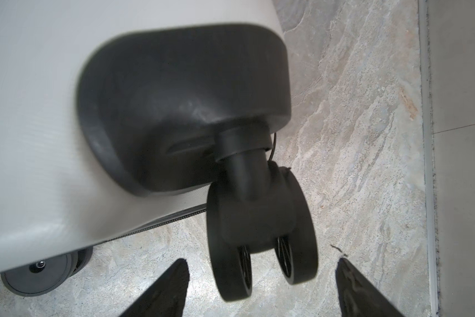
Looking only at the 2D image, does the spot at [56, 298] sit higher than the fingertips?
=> no
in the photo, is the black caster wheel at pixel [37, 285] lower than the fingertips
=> yes
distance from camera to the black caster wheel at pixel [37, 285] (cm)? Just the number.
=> 20.3
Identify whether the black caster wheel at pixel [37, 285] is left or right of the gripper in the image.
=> left
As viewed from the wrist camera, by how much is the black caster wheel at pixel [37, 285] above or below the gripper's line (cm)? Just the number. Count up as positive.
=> -11.4
